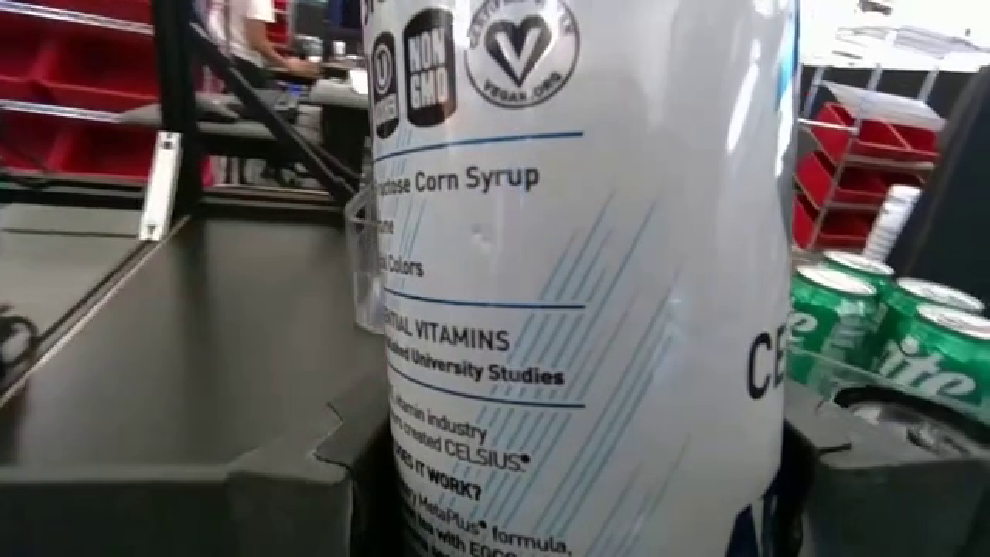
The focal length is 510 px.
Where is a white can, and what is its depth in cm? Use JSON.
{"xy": [588, 279], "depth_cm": 5.5}
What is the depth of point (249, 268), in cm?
58.8
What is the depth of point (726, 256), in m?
0.057
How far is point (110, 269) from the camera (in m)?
0.530
